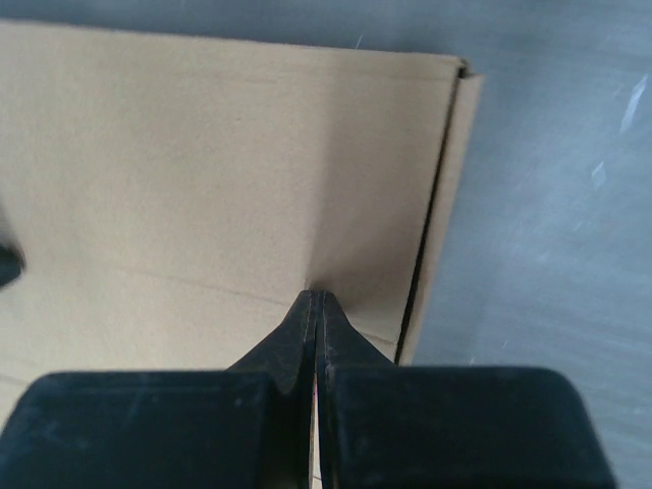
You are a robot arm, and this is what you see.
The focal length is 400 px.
The surface at column 89, row 195: how much farther than the surface at column 399, row 186? 0.030 m
How much distance separates the camera from the surface at column 378, row 92? 0.120 m
Given the surface at column 25, row 76 and the surface at column 529, row 290, return the one farther from the camera. The surface at column 529, row 290
How far is the surface at column 411, row 101 from me, looking through this camera? 0.119 m
How much is the distance from the surface at column 529, row 290 to the surface at column 399, row 186? 0.096 m
Need depth of the surface at column 360, row 88 from the camera. 0.120 m
What's the straight distance from the surface at column 378, row 92 over to the surface at column 411, row 101? 0.010 m
